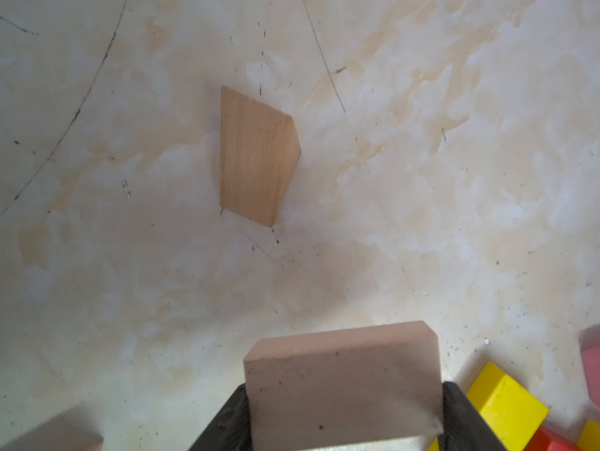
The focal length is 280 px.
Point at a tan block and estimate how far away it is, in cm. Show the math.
Pixel: (348, 386)
Edge pixels: (248, 398), (440, 376)
Apparent span = √((440 − 248)² + (398 − 376)²) = 193 px
Physical span ≈ 5.9 cm
Distance = focal length × physical span / apparent span = 280 × 5.9 / 193 = 8.6 cm
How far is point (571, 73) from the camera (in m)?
0.154
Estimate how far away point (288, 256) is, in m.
0.144
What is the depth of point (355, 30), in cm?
14.5
